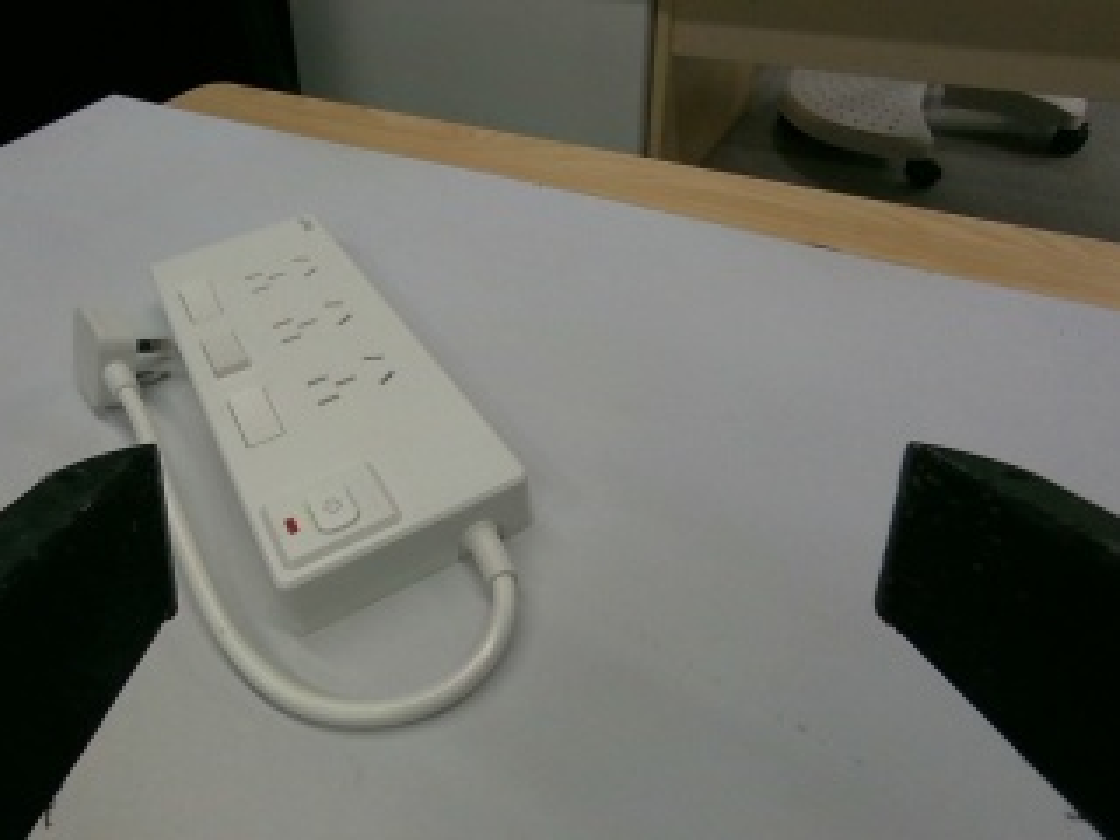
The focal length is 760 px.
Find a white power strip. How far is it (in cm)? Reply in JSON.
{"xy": [369, 463], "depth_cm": 25.2}
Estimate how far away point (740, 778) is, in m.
0.19
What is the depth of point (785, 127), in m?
1.78
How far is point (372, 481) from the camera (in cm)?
24.4
